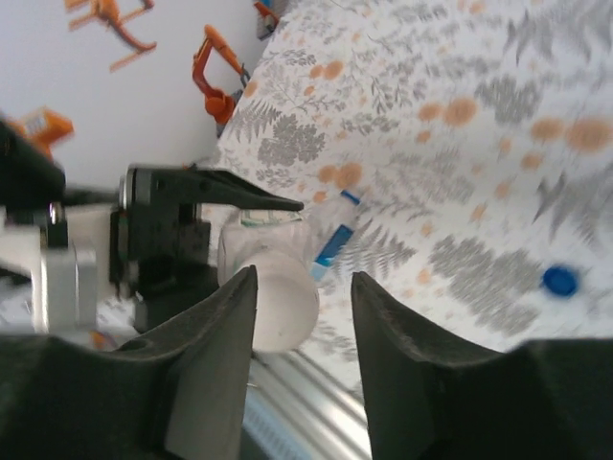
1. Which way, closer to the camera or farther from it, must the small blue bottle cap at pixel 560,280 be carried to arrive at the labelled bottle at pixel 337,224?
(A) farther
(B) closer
(A)
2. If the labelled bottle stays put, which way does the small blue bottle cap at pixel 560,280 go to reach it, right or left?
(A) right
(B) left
(B)
